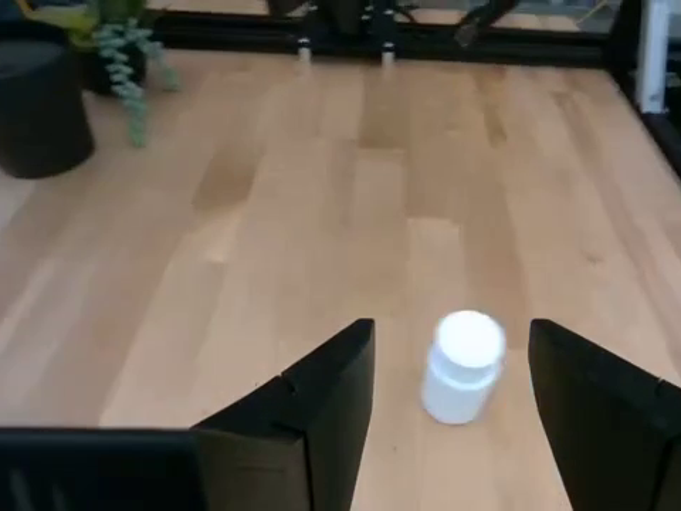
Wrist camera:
Only counting the approach direction, the bottle is forward of the fingertip plane by 10.5 cm.
The lateral and vertical move bringing the gripper in line with the bottle is 2.3 cm to the right and 7.9 cm down.
